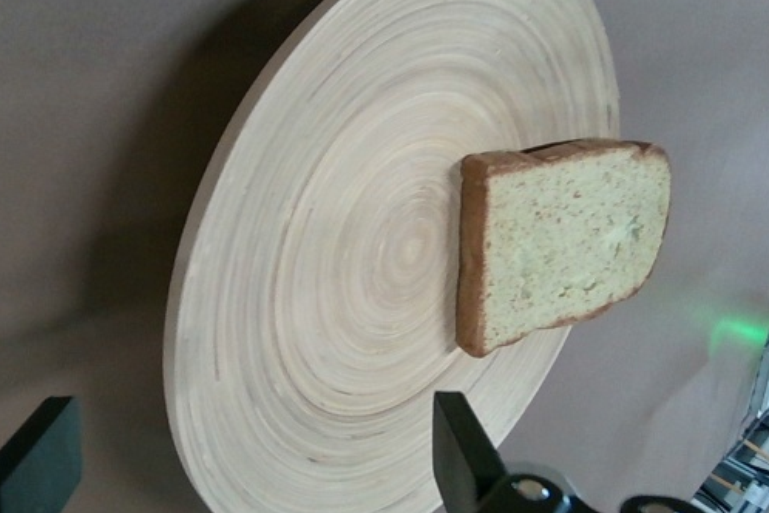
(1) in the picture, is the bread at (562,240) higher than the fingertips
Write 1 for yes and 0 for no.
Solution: 1.
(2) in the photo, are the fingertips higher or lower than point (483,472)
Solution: Higher.
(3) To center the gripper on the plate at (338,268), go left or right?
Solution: Right.
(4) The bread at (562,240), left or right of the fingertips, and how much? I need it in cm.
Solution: Right: 15.8 cm.
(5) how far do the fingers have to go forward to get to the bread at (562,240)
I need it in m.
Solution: About 0.170 m.
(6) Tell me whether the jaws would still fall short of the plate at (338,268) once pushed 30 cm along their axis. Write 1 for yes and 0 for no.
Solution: 0
